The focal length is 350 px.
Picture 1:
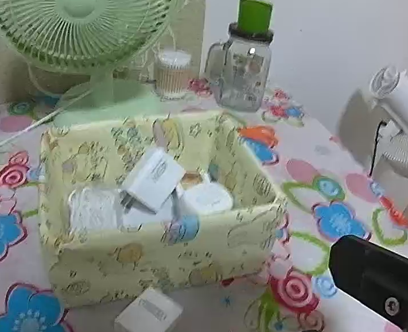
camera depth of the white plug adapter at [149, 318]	26.9 centimetres
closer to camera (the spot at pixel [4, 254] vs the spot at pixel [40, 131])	The spot at pixel [4, 254]
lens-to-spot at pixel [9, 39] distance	35.9 centimetres
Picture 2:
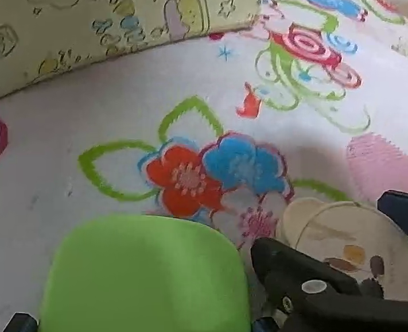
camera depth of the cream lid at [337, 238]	14.5 centimetres
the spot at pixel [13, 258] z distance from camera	12.8 centimetres
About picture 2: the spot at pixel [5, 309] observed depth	11.4 centimetres
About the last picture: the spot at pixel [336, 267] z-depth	13.5 centimetres
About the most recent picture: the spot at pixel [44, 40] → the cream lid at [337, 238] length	18.0 centimetres
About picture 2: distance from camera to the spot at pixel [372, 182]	18.2 centimetres
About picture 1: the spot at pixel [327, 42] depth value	78.0 centimetres
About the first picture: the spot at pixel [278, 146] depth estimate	54.6 centimetres
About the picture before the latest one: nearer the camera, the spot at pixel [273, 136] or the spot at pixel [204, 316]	The spot at pixel [204, 316]
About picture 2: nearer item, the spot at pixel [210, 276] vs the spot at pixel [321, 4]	The spot at pixel [210, 276]
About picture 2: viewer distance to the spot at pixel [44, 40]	17.4 centimetres
